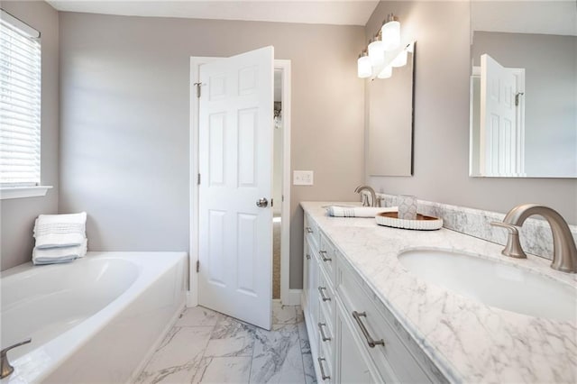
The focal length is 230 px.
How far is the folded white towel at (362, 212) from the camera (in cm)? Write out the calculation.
Edge pixels: (327, 210), (397, 211)
Real size: about 38.2 cm
Size in the image = sqrt((397 - 327)^2 + (211 - 210)^2) = 70 px
Distance from the camera = focal length * real size / size in the image = 230 * 38.2 / 70 = 125.5 cm
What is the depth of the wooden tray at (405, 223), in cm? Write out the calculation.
Edge pixels: (374, 218), (443, 223)
Real size: about 29.5 cm
Size in the image = sqrt((443 - 374)^2 + (223 - 218)^2) = 69 px
Distance from the camera = focal length * real size / size in the image = 230 * 29.5 / 69 = 98.3 cm
